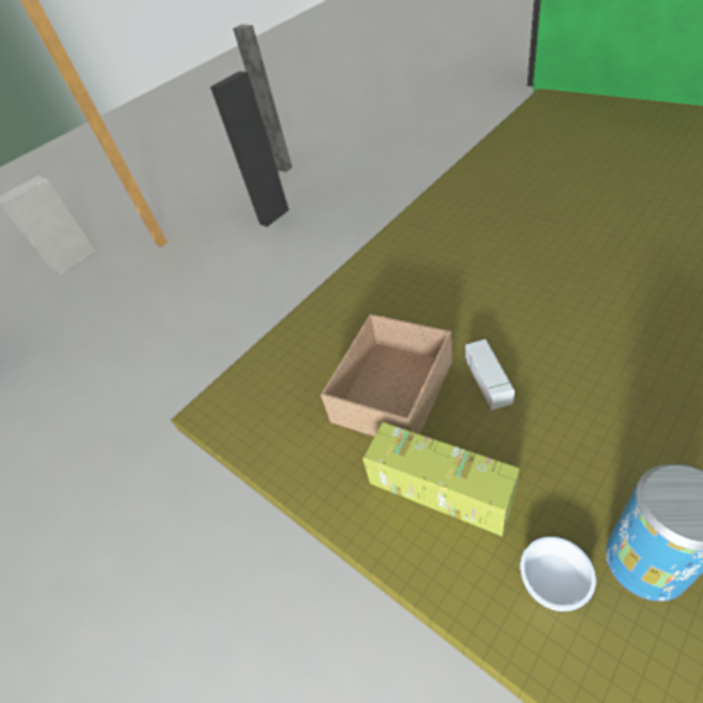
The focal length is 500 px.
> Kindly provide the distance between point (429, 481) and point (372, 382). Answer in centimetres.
19 cm.
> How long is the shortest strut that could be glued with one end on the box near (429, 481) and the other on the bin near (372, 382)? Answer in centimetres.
1 cm.
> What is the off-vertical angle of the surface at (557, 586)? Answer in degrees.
90°.
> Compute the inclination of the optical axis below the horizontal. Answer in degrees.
47°.
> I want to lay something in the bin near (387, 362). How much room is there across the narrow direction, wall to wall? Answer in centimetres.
10 cm.
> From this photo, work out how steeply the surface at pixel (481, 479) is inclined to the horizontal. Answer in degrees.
0°.
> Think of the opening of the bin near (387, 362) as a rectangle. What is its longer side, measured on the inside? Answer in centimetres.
13 cm.
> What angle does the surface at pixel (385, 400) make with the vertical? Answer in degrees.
90°.
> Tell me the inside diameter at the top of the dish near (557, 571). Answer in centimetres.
5 cm.
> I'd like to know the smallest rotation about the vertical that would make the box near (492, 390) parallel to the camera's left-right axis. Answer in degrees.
78°.
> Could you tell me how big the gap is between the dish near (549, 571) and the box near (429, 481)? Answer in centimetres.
3 cm.
